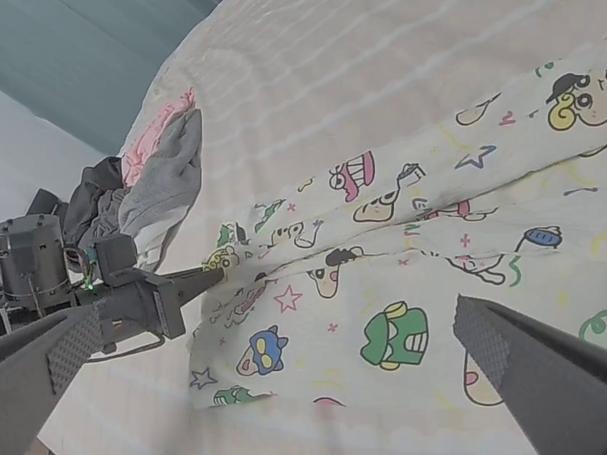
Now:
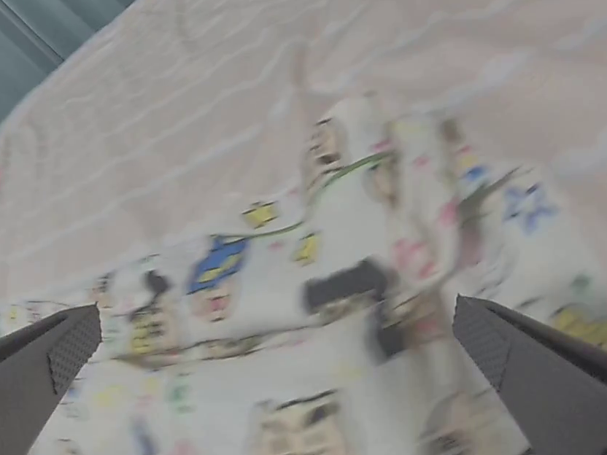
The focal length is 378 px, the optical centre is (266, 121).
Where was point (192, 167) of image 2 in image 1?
[545, 2]
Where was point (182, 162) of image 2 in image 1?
[527, 2]
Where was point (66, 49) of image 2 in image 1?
out of view
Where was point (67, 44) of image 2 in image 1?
out of view
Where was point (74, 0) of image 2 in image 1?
out of view
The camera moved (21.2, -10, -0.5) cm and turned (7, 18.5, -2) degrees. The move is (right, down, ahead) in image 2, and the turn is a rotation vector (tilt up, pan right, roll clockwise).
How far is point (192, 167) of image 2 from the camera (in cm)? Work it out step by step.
In image 1: (545, 2)
Lens distortion: too large to triangulate
Estimated depth ≈ 34.8 cm
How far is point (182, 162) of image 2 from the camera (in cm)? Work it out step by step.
In image 1: (527, 2)
Lens distortion: too large to triangulate
Estimated depth ≈ 36.2 cm
